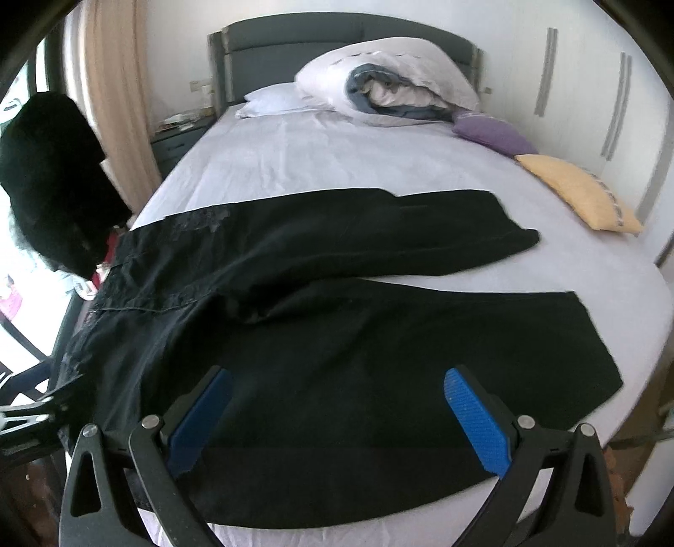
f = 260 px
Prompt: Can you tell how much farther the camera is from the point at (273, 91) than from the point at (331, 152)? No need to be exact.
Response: 576 mm

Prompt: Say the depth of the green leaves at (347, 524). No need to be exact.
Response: green leaves not found

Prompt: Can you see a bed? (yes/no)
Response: yes

